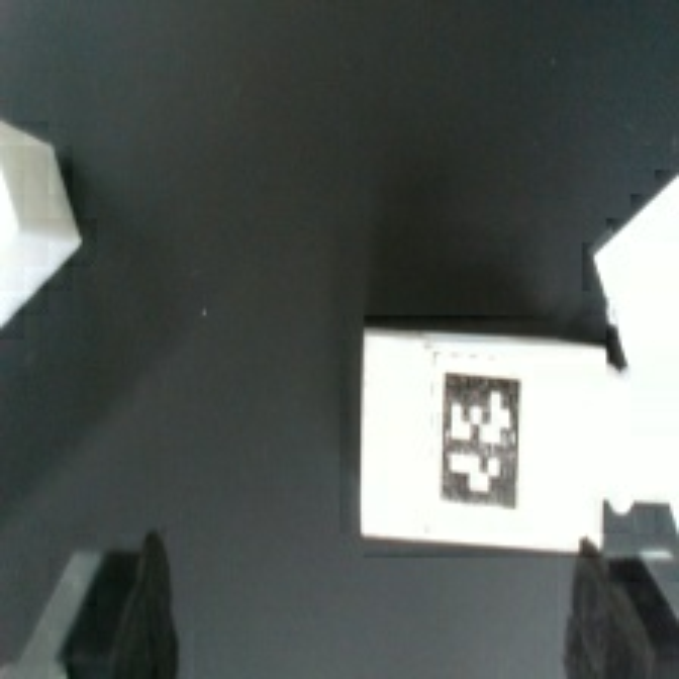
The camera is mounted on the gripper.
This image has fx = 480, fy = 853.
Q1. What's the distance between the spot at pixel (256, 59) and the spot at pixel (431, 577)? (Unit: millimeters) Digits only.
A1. 112

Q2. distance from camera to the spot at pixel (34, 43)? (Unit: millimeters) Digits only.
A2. 159

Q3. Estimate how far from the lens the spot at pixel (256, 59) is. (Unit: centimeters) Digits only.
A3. 15.7

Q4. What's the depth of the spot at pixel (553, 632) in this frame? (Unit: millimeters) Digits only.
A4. 157

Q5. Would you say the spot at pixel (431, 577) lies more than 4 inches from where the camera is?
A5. yes

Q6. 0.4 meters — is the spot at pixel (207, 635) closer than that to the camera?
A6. yes

